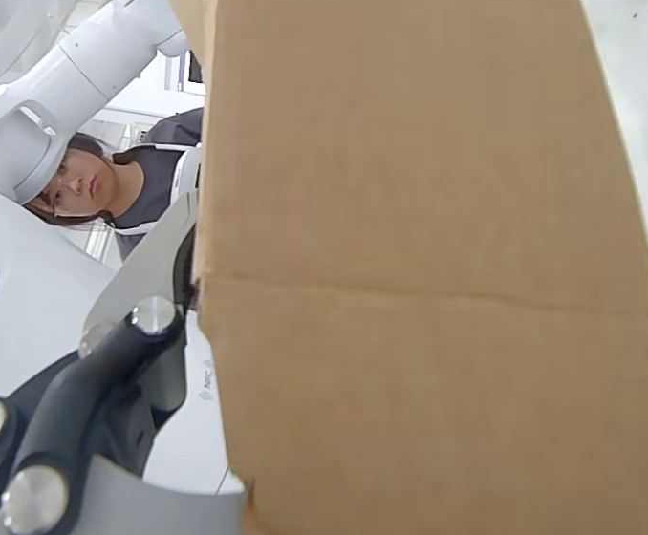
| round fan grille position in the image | not in frame |
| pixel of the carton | x=415, y=179 |
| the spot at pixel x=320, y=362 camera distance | 6.5 centimetres |
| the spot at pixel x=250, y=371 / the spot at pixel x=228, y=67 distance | 5.1 centimetres |
